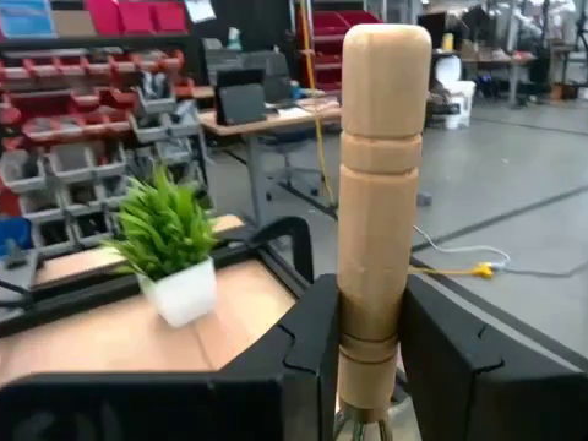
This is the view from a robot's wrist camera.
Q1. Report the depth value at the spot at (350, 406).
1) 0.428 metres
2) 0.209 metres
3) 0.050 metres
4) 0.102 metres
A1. 4)

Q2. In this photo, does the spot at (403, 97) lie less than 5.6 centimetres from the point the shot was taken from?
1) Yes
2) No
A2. 2)

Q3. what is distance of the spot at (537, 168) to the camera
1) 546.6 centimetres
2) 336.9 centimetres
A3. 2)

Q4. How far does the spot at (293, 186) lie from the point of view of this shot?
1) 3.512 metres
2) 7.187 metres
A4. 1)

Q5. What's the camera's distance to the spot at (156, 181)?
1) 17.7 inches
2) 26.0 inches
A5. 1)

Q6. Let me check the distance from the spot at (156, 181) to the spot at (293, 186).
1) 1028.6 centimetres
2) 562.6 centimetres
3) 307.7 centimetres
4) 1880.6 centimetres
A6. 3)

